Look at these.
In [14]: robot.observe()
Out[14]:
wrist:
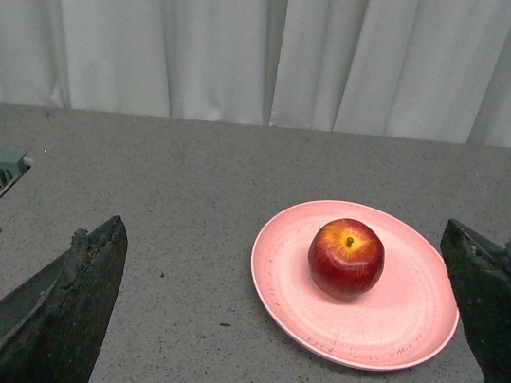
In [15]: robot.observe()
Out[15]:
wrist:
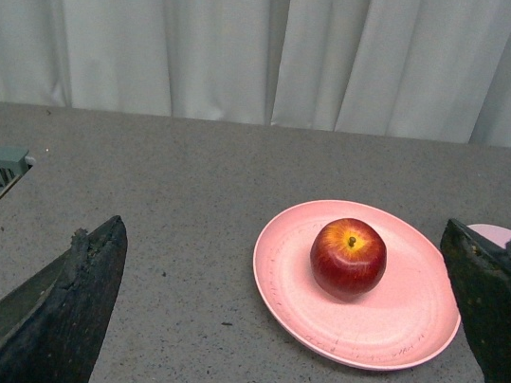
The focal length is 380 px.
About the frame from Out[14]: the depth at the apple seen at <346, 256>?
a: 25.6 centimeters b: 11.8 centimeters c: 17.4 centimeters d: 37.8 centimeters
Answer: d
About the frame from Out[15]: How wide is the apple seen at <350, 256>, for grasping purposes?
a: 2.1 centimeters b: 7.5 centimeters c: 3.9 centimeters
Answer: b
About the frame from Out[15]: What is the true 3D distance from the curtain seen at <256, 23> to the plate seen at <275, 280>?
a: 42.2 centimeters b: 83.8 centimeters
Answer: a
